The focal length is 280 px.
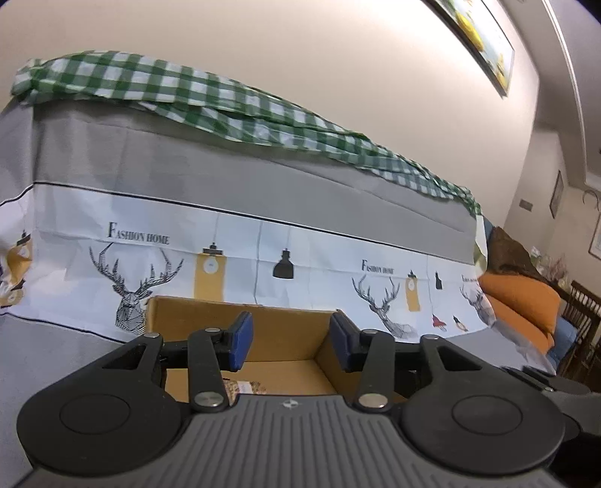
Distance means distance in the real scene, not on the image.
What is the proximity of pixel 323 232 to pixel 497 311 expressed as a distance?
35.50 inches

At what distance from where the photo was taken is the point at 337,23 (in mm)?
655

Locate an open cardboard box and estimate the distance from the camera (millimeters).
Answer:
[278,330], 384 millimeters

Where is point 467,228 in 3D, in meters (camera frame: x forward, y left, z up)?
(1.067, -0.775, 0.099)

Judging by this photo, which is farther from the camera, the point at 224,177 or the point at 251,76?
the point at 251,76

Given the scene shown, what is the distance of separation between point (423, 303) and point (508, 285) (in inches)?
23.71

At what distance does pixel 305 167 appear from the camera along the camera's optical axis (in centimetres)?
62.9

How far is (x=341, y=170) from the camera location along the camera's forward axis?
67.8 centimetres

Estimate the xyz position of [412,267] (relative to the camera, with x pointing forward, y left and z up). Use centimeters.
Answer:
(85.0, -38.9, -5.3)

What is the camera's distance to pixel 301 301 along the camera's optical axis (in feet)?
2.077

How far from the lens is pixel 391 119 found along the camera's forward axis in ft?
2.866

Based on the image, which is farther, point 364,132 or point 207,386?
point 364,132

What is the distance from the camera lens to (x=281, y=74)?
0.667 m

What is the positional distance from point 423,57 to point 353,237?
82.5 centimetres

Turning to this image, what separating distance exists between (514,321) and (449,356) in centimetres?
122.7

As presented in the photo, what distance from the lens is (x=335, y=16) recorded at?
64.1 cm

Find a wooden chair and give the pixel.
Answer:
(582, 319)

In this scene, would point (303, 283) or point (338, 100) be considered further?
point (338, 100)

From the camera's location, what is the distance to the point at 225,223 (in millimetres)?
558
